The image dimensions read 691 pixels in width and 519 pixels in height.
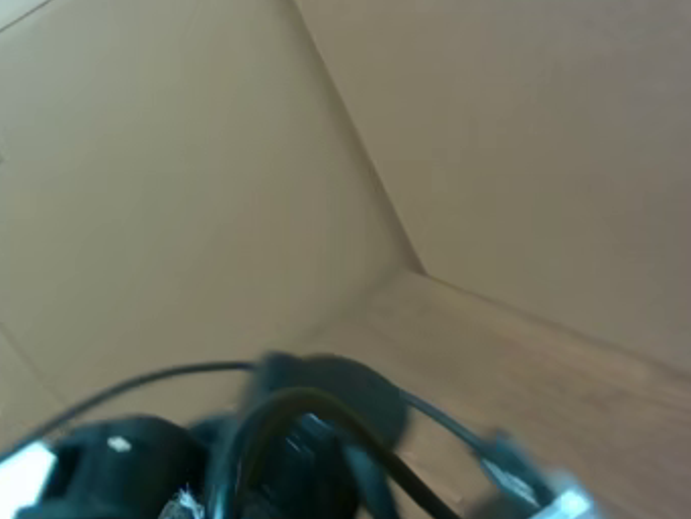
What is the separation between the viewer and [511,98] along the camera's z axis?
27.30 inches

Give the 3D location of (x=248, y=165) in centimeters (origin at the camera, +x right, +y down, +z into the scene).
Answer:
(-15.0, -14.3, 100.3)

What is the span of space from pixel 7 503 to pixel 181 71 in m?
0.740

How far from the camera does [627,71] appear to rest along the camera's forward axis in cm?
56.8

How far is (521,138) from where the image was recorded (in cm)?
71.7

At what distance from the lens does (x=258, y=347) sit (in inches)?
43.24

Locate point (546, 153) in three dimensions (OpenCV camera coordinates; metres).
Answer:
(0.194, -0.104, 0.701)

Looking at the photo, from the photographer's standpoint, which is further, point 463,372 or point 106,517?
point 463,372

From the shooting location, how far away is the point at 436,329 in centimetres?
101.2

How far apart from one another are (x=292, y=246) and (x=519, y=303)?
14.39 inches

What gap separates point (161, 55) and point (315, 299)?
46.9cm

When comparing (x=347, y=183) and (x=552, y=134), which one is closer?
(x=552, y=134)

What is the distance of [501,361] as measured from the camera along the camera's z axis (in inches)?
34.98

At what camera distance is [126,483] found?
280 mm

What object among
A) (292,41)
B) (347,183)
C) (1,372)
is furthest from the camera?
(347,183)

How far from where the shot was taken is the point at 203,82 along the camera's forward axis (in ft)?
3.061

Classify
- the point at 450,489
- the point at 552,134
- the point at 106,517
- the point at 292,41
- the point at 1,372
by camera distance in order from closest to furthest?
the point at 106,517 < the point at 552,134 < the point at 450,489 < the point at 1,372 < the point at 292,41

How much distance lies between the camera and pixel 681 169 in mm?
580

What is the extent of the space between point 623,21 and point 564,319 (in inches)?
15.67

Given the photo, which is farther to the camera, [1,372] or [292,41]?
[292,41]

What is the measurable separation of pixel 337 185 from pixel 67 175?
1.421 ft

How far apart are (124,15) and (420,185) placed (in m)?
0.463

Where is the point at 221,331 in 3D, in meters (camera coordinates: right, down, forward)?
(-0.203, 0.118, 1.055)
